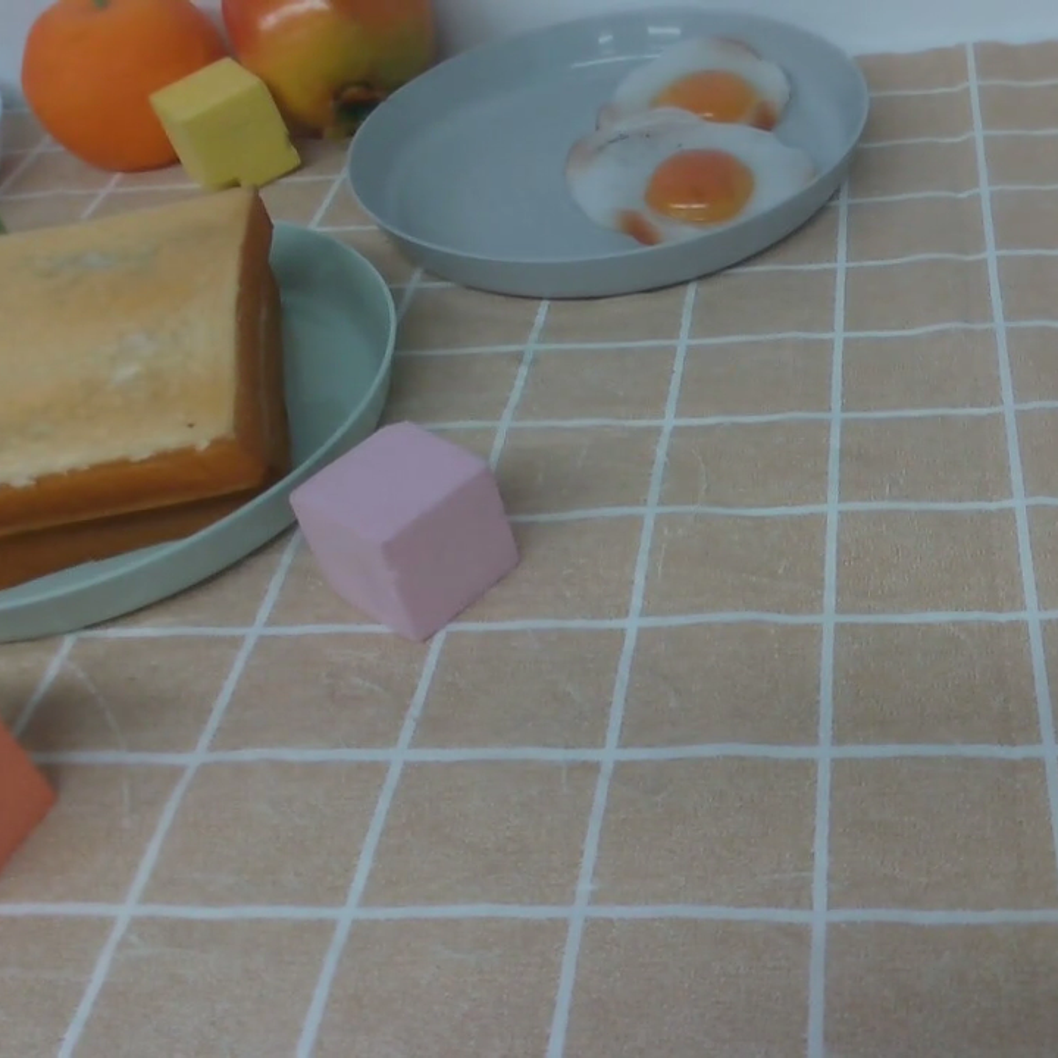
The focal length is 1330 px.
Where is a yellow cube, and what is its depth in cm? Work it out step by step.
Pixel: (213, 108)
Endpoints: (178, 154), (275, 105)
Apparent span = sqrt((275 - 178)**2 + (154 - 105)**2) = 109 px
Real span ~ 4.0 cm
Depth = focal length * real span / apparent span = 1330 * 4.0 / 109 = 48.8 cm
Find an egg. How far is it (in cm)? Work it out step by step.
Pixel: (672, 174)
Endpoints: (578, 203), (777, 139)
Apparent span = sqrt((777 - 578)**2 + (203 - 139)**2) = 209 px
Real span ~ 7.6 cm
Depth = focal length * real span / apparent span = 1330 * 7.6 / 209 = 48.4 cm
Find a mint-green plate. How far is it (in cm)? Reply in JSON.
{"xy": [338, 303], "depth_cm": 43.5}
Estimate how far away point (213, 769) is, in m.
0.307
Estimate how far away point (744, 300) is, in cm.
42.7
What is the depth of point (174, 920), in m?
0.278
